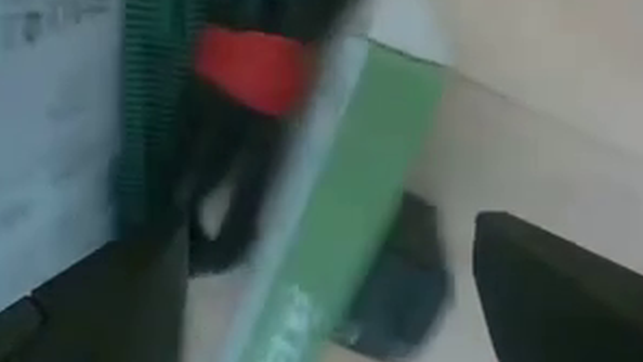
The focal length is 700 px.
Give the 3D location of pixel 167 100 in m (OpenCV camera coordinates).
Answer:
(-0.042, -0.022, 0.187)

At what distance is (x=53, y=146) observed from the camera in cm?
15.1

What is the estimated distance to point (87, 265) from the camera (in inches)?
3.23

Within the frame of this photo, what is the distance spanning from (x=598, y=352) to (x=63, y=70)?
117 mm

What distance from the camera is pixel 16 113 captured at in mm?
133

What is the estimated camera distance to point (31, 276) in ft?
0.51

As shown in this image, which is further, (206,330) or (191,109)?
(206,330)

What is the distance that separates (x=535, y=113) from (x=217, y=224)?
0.307 ft

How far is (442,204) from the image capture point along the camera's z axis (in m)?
0.21

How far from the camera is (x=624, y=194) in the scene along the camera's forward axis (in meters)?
0.21

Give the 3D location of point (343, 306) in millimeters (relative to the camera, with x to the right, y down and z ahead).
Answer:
(3, 22, 130)

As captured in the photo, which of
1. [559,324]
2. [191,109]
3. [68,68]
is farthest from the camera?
[191,109]

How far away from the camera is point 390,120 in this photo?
4.48 inches

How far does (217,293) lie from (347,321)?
0.07m

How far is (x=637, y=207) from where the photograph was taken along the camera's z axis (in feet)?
0.69

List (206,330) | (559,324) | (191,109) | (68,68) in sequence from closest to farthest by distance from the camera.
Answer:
(559,324) → (68,68) → (191,109) → (206,330)

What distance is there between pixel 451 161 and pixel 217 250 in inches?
2.82

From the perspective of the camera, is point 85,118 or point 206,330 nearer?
point 85,118

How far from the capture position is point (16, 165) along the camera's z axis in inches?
5.41

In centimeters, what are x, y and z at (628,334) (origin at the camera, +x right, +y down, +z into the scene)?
(3.0, 1.5, 7.3)

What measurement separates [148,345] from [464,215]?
5.68 inches

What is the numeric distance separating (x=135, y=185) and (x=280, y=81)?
0.05 m
